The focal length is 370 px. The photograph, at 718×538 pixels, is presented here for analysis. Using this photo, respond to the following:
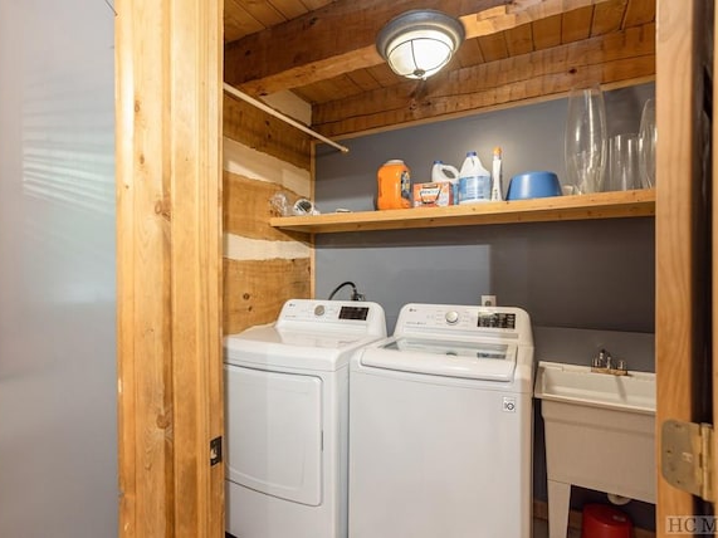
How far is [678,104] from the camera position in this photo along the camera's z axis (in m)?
0.47

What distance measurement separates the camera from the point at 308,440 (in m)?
1.44

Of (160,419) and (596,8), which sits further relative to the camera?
(596,8)

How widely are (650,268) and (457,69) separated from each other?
1.42 m

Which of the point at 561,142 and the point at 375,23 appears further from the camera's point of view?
the point at 561,142

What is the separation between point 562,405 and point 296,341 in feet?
3.60

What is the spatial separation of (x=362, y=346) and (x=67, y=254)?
117cm

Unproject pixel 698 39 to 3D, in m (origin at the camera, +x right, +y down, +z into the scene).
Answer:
(0.42, -0.28, 0.47)

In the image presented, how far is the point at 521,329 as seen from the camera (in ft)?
5.57

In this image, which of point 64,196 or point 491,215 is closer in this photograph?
point 64,196

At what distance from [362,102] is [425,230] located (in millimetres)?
935

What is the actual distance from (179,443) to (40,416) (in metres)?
0.33

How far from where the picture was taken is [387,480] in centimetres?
143

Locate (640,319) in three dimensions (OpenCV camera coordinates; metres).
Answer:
(1.29, 0.23, 1.74)

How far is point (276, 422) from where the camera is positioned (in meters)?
1.50

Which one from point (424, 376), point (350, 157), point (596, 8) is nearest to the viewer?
point (424, 376)

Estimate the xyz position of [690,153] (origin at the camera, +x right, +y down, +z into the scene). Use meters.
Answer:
(0.41, -0.14, 0.47)

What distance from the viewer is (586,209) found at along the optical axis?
63.5 inches

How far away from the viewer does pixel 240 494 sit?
5.23 ft

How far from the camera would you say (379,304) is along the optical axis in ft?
7.06

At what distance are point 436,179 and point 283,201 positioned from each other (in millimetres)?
924

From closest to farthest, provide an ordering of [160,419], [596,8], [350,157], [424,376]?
[160,419]
[424,376]
[596,8]
[350,157]

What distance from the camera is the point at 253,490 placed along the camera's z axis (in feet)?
5.13
